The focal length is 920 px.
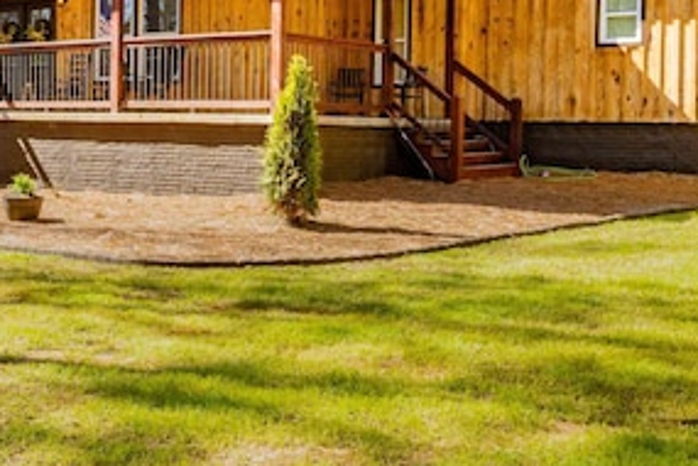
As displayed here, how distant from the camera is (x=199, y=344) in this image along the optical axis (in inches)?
194

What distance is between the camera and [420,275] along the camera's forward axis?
22.9 feet

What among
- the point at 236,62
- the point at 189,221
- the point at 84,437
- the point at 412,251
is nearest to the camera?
the point at 84,437

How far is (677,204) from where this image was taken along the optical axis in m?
11.4

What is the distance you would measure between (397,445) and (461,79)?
1304cm

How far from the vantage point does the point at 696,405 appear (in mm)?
4295

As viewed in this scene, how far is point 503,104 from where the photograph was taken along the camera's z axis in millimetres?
14765

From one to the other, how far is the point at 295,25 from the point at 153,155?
4.20 metres

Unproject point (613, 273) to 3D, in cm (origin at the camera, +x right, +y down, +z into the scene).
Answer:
(189, 27, 714)

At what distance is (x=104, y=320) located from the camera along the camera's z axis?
5371 mm

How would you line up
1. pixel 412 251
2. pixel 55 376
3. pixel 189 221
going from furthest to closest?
pixel 189 221
pixel 412 251
pixel 55 376

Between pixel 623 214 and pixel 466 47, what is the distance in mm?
6506

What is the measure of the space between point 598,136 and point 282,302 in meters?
10.6

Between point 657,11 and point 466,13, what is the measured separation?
3004 millimetres

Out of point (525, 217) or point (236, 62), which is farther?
point (236, 62)

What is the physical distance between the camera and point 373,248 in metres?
8.06

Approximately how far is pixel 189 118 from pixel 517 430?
857 centimetres

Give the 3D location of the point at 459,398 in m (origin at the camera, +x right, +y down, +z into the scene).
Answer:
(0.46, 0.72, 4.23)

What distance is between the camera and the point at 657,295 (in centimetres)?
641

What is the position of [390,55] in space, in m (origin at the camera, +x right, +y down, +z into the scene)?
(0.56, -2.50, 12.92)

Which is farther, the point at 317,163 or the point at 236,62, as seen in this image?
the point at 236,62

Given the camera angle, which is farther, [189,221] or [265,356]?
[189,221]

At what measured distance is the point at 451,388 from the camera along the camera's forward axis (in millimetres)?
4360
